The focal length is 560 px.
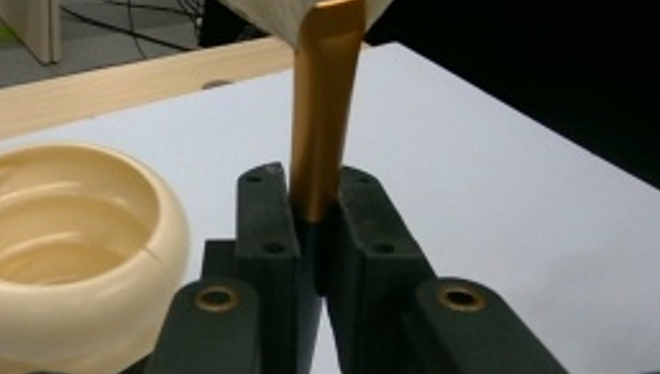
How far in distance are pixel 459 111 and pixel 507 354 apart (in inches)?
20.94

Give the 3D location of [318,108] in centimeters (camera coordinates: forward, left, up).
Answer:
(8.7, 0.2, 1.2)

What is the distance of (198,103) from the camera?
1.523 feet

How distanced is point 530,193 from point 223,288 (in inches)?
17.86

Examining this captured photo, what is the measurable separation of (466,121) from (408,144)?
0.095 metres

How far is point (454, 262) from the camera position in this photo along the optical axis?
39.3 cm

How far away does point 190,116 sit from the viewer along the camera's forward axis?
44.5 cm

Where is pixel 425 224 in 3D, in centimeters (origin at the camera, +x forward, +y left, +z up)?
(41.8, -6.8, -2.7)

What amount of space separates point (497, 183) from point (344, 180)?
40.2 centimetres

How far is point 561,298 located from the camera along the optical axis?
39.5 centimetres

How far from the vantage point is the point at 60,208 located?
24.7 centimetres

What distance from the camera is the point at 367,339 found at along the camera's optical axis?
0.276ft

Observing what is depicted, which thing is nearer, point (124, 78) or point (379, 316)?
point (379, 316)

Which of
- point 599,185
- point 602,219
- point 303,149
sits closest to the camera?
point 303,149

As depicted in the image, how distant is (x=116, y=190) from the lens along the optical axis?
0.243 meters

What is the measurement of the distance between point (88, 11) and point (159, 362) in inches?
85.20

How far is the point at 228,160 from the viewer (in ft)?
1.358

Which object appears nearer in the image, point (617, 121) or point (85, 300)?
point (85, 300)

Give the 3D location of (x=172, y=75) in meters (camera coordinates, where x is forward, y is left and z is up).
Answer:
(0.527, 0.154, 0.109)

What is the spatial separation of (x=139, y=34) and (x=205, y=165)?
5.438ft

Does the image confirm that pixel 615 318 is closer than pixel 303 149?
No

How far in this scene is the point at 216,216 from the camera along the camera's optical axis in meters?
0.362

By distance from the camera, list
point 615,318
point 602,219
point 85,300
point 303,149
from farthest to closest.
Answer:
point 602,219, point 615,318, point 85,300, point 303,149
